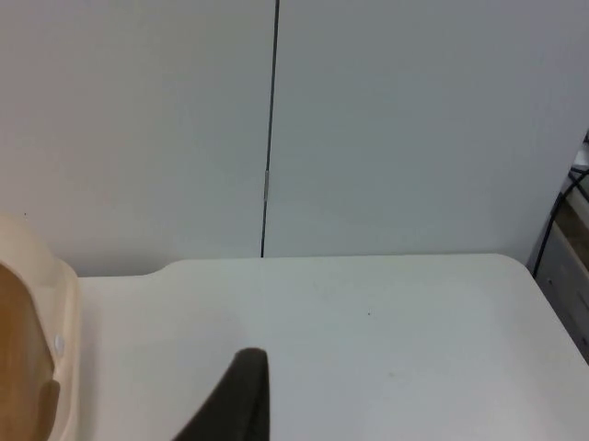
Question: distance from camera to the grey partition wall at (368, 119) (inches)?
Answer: The grey partition wall at (368, 119) sits about 25.4 inches away.

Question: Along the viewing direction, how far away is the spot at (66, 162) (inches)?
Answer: Around 25.1 inches.

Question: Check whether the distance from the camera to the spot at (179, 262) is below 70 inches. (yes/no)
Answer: yes

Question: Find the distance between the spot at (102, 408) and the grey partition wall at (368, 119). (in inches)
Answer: 16.6 inches or so.

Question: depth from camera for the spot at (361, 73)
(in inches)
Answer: Looks like 23.8 inches.

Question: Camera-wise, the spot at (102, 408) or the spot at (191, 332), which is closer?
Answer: The spot at (102, 408) is nearer.

